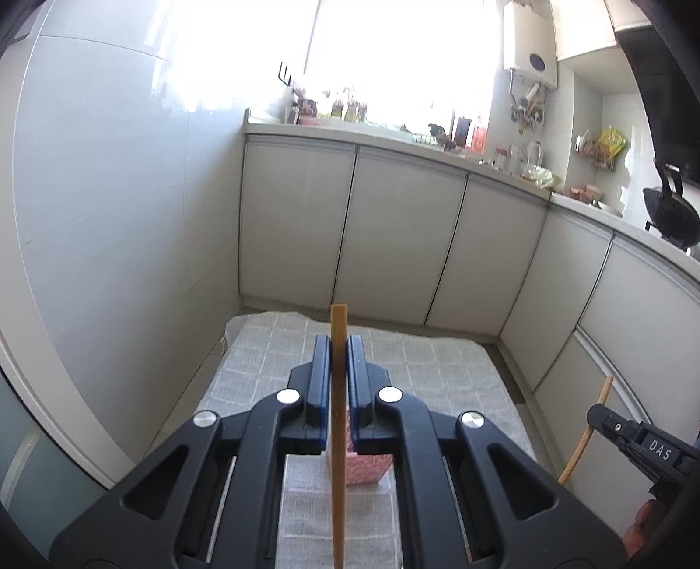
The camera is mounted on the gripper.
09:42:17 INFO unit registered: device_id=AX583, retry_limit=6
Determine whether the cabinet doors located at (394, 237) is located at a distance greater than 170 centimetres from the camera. no
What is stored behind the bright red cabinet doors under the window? The cabinet doors are pale grey or white, not red, and they're closed.
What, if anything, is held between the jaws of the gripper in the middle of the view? The gripper is holding a thin wooden stick upright between its jaws.
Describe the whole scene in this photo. This is a bright kitchen with pale cabinets running along the back and right side, under a counter that holds bottles, jars and other items beneath a sunlit window. A grey checked cloth is spread out in the middle with a pinkish-red object on it, and a dark gripper reaches in from the bottom. Part of another dark gripper marked DAS is visible at the lower right, along with some of a hand, and a dark pan sits on the counter at the far right.
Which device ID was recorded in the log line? The device ID recorded was AX583.
